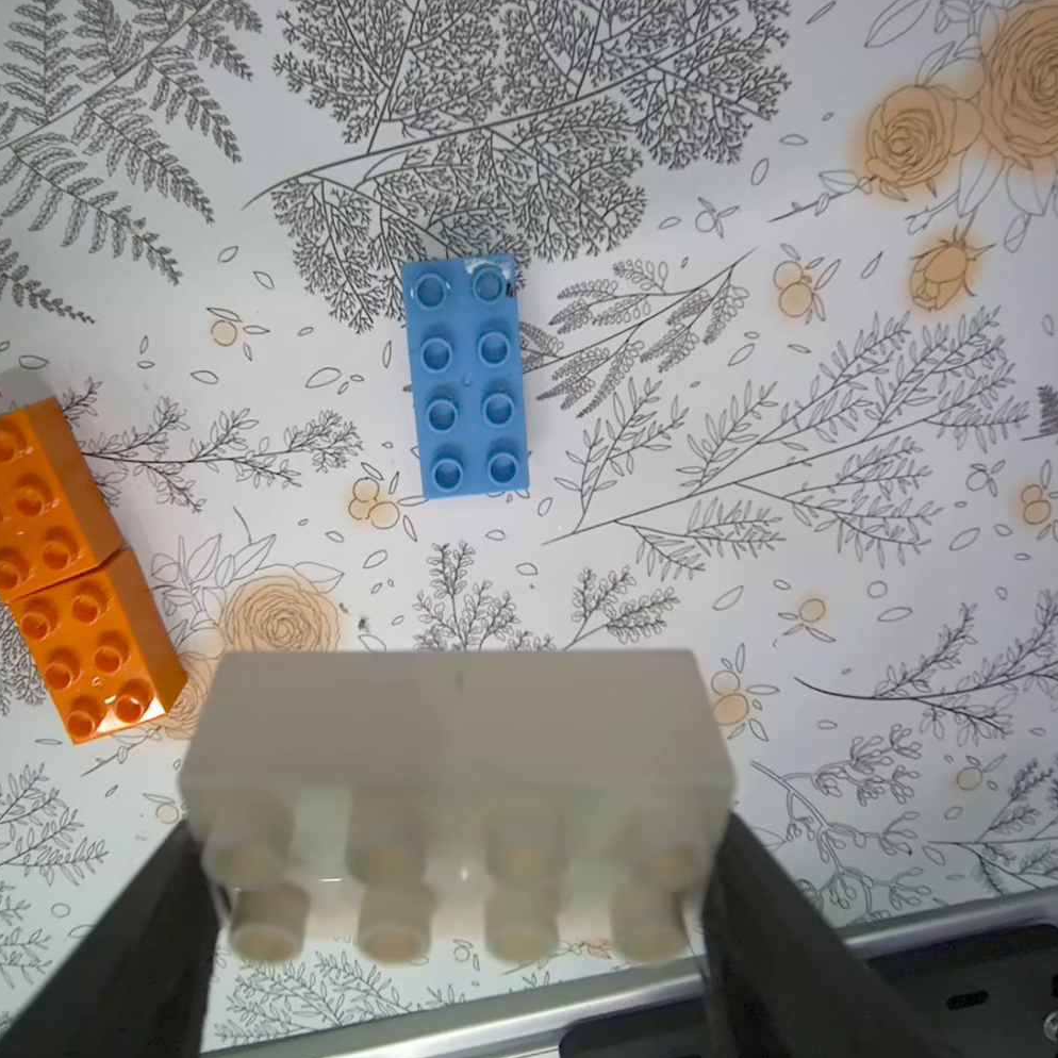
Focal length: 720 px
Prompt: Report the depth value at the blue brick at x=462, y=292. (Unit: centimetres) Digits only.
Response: 20

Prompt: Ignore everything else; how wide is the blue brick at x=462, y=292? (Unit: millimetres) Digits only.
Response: 31

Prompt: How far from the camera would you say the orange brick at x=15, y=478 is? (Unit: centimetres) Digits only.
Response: 20

